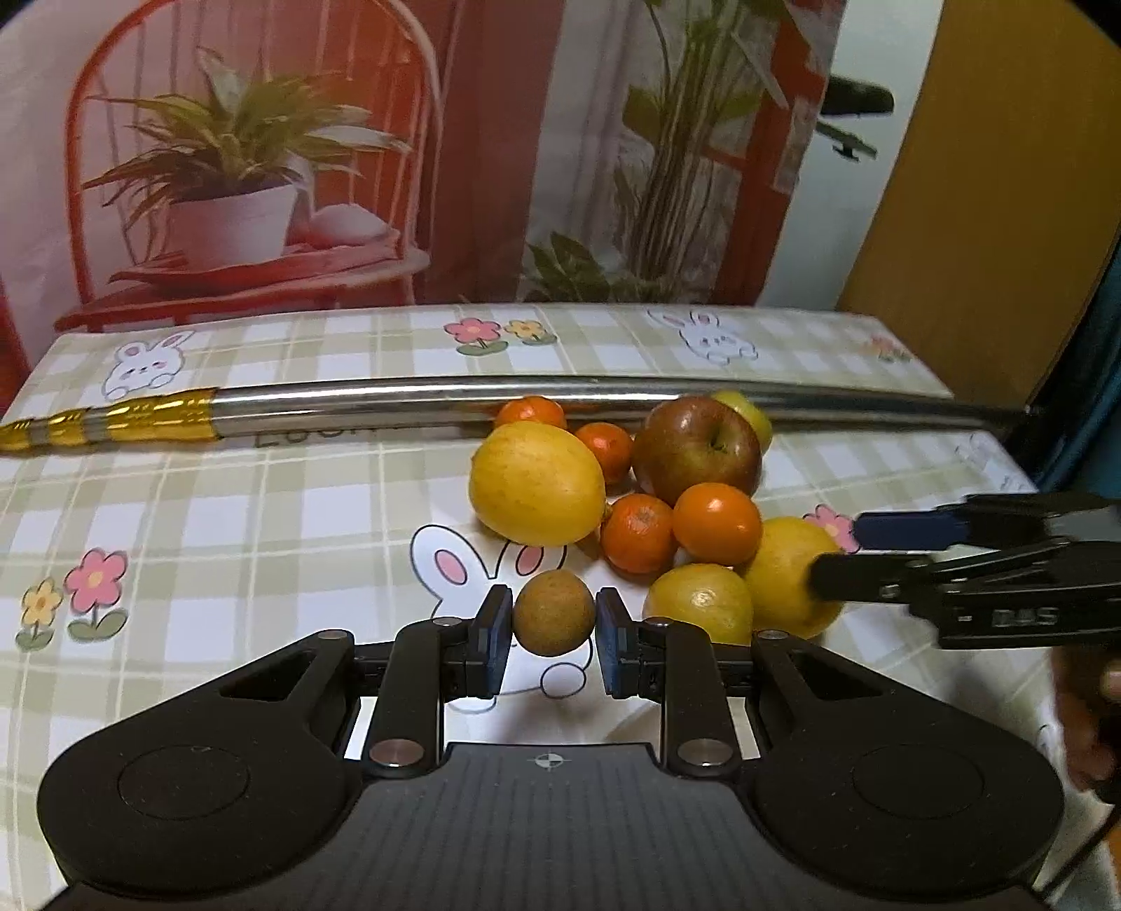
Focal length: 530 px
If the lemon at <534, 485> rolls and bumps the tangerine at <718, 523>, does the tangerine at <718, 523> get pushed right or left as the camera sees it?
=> right
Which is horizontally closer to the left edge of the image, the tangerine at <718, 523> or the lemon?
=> the lemon
